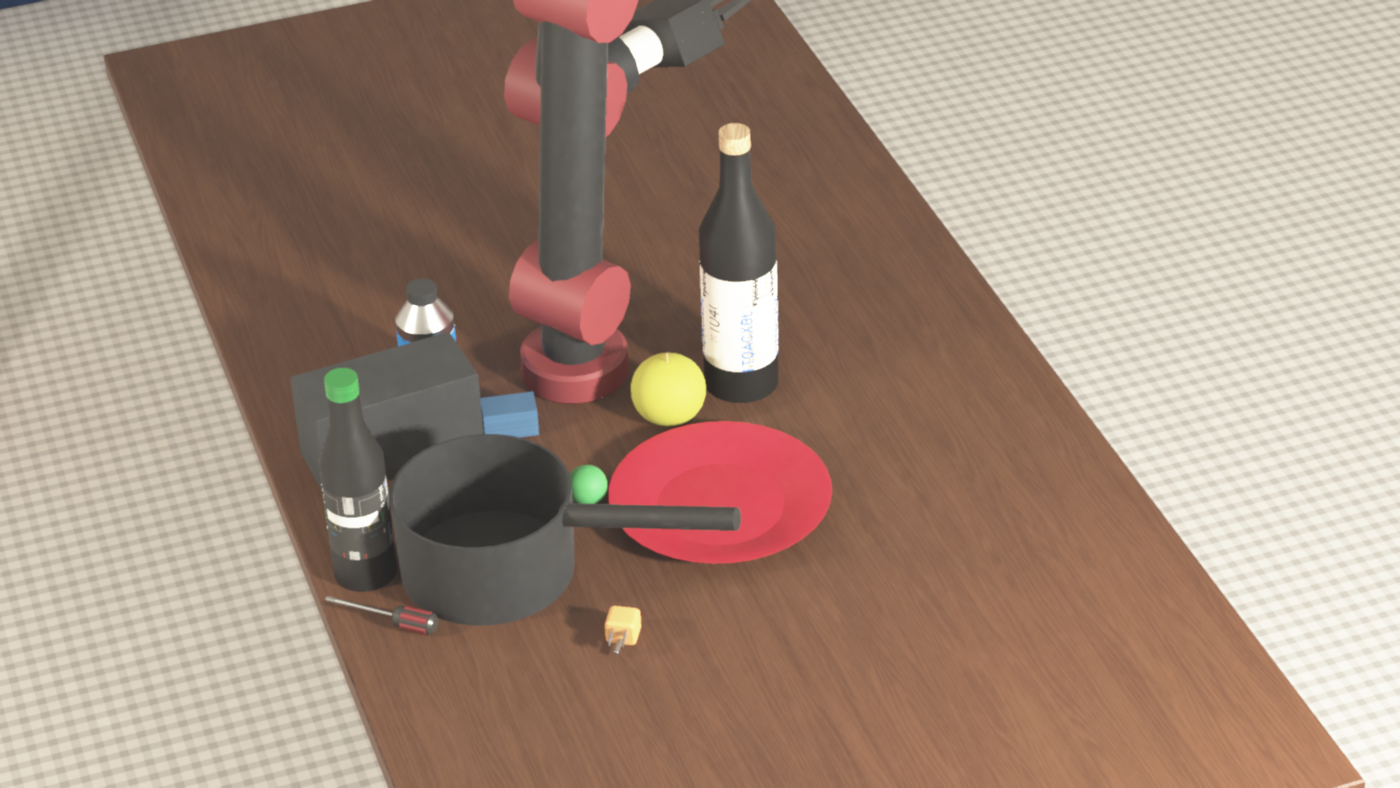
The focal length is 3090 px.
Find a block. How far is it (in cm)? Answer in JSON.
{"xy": [510, 415], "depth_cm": 307.2}
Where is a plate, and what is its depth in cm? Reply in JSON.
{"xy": [726, 476], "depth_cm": 302.5}
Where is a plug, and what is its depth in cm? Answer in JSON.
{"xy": [622, 626], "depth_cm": 282.6}
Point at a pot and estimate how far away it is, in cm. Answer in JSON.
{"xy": [499, 510], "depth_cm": 299.3}
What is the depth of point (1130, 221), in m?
4.763
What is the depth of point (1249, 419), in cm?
436.4
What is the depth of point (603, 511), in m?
2.837
